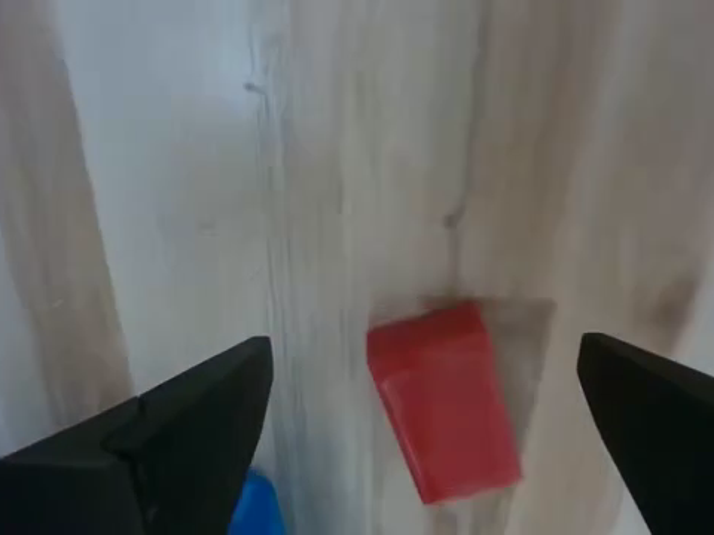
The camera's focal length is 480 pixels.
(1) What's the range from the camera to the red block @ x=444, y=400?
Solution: About 133mm.
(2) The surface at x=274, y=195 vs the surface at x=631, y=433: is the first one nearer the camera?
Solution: Nope
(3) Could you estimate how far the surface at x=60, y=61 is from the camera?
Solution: It's about 117mm away.
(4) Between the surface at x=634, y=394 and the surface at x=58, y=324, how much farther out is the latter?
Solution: Something like 64mm.
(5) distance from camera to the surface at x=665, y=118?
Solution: I'd say 119mm.
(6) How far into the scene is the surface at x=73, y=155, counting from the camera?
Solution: The camera is 126mm from the surface at x=73, y=155.
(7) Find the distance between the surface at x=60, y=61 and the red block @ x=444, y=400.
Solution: Around 128mm, point to point.
